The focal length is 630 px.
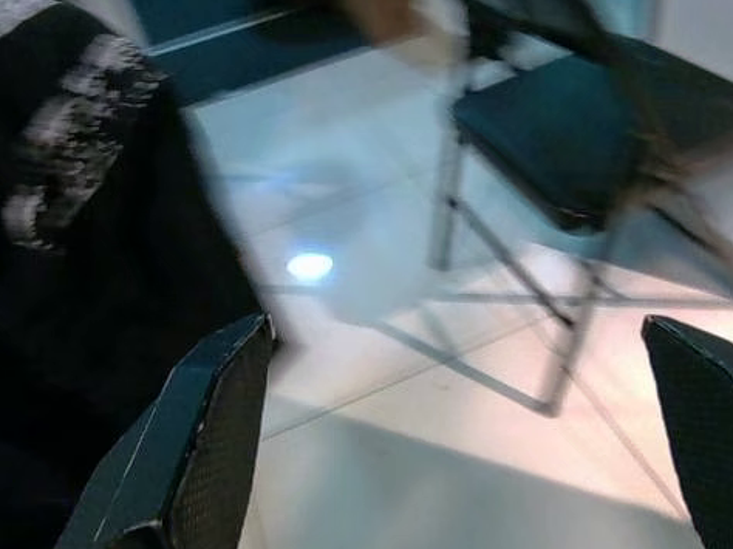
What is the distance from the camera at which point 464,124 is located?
931mm

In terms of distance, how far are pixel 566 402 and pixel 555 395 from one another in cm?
2.1

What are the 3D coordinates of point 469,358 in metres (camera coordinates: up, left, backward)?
(-0.148, -0.184, -1.111)

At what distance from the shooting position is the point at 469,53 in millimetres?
998

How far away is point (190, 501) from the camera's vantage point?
7.4 centimetres

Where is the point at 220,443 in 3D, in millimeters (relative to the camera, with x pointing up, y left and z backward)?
(-22, 19, -83)

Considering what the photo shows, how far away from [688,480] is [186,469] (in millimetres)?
77

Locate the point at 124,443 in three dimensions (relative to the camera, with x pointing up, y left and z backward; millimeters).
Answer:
(-21, 30, -80)

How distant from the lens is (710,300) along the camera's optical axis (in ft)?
3.509

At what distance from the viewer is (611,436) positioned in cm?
94.3

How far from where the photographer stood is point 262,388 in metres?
0.101

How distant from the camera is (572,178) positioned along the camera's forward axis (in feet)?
2.653

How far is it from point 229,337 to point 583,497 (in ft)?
3.006

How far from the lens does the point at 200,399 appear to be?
0.083 m

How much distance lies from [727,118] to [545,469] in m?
0.570

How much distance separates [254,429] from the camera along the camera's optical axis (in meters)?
0.096

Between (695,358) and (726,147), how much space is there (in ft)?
2.806
